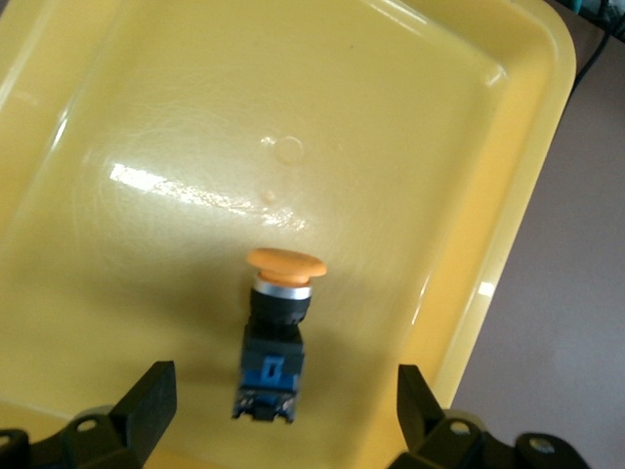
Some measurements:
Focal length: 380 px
The vertical component of the yellow tray at column 369, row 136's offset from the gripper axis, in the wrist image, is 11.1 centimeters up.
The arm's lateral step to align the jaws with the orange-yellow button at column 283, row 268 is 0.4 centimeters left.
Ignoring sideways offset, the orange-yellow button at column 283, row 268 is ahead of the fingertips along the tool axis by 1.7 centimeters.
To line up with the yellow tray at column 369, row 136, the gripper must shift right.
